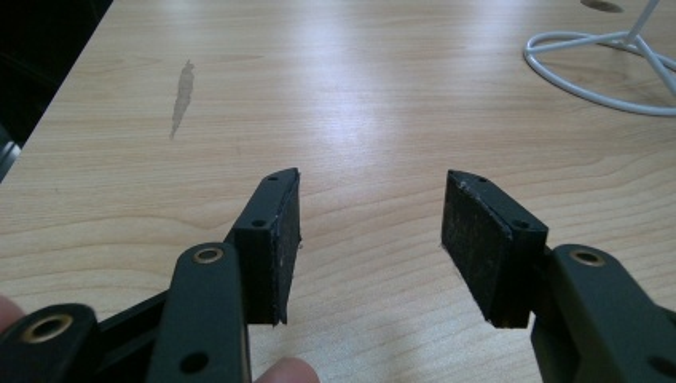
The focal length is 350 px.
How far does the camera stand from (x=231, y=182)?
16.7cm

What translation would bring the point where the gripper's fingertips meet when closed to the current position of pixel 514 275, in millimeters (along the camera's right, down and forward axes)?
(28, 16, -37)

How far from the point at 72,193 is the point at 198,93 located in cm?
9.6

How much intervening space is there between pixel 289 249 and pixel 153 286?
0.224 ft

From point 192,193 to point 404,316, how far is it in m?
0.107

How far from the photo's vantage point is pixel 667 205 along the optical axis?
0.178 meters

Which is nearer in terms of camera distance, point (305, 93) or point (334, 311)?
point (334, 311)

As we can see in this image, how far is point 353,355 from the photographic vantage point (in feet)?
0.378

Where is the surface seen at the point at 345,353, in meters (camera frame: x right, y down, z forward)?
(0.002, 0.054, 0.115)

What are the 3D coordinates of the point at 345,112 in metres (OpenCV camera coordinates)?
(0.004, -0.049, 0.216)

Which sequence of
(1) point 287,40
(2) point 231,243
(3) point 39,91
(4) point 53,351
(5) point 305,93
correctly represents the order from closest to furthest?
(4) point 53,351 → (2) point 231,243 → (5) point 305,93 → (1) point 287,40 → (3) point 39,91

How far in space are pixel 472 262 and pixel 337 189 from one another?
0.296ft

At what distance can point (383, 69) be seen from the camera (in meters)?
0.260

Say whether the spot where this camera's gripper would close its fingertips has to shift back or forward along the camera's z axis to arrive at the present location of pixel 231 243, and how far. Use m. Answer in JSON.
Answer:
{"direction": "back", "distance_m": 0.035}

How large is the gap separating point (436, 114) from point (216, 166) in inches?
5.46

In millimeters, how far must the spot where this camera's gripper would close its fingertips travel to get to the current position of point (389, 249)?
43

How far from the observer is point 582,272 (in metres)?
0.062

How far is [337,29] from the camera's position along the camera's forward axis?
1.007 feet

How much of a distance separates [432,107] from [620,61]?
212mm

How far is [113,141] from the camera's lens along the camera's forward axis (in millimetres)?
182

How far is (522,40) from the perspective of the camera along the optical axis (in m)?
0.321

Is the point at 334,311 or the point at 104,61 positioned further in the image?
the point at 104,61

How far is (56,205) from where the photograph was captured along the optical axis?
0.150m

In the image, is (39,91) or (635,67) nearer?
(635,67)

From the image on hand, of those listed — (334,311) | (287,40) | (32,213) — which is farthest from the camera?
(287,40)

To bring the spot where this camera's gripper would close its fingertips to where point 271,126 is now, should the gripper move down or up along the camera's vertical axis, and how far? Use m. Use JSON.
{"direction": "up", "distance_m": 0.039}

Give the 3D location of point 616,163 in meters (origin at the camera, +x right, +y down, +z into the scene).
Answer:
(0.161, -0.016, 0.199)
